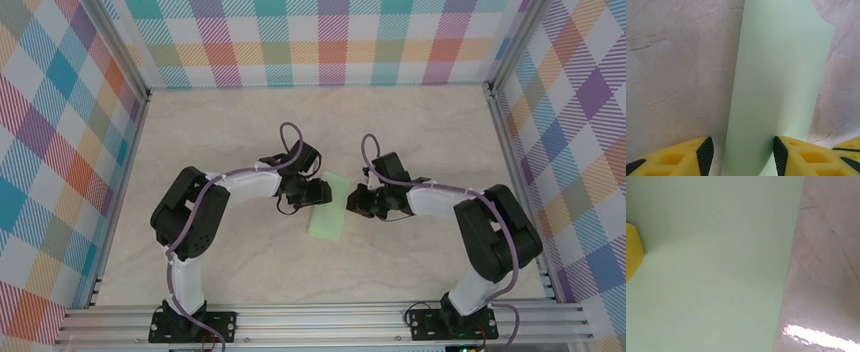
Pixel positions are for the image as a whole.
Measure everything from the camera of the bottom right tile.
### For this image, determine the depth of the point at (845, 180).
About 9.5 centimeters.

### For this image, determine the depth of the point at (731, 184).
About 11.9 centimeters.

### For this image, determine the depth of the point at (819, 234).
About 10.4 centimeters.

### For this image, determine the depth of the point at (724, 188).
About 12.1 centimeters.

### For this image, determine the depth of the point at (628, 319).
About 16.3 centimeters.

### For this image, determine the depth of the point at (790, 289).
About 11.6 centimeters.

